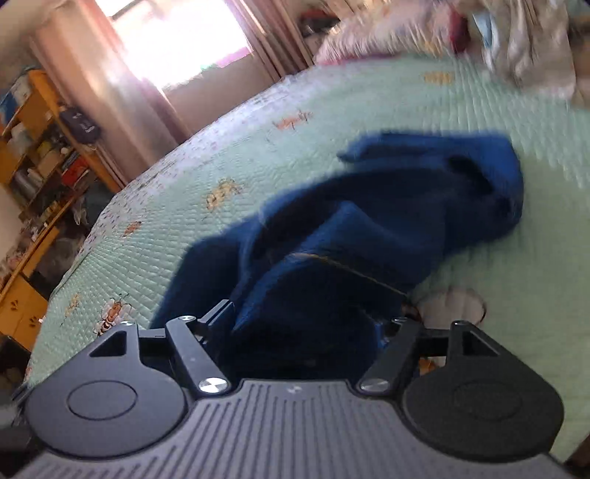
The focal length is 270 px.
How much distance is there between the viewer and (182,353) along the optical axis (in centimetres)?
6.8

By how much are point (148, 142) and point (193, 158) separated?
1476 mm

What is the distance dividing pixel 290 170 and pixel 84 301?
2.055ft

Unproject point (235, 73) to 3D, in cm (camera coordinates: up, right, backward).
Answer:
(148.2, -53.8, -208.9)

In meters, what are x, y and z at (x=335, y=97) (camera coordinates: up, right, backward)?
(0.407, 0.111, -0.708)

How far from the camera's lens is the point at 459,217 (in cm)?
18.7

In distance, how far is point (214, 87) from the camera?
210.3 cm

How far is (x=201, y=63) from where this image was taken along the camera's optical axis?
2.003 m

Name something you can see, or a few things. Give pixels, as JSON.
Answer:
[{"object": "blue garment", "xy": [369, 221]}]

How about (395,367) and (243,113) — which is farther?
(243,113)

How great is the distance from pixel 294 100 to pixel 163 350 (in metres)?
1.010

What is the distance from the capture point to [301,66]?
6.751 ft

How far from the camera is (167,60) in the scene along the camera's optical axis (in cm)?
188.6

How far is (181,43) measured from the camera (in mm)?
1850

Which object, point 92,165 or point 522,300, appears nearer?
point 522,300

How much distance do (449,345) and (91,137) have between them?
2.585 meters

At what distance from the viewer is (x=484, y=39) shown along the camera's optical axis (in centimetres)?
36.5
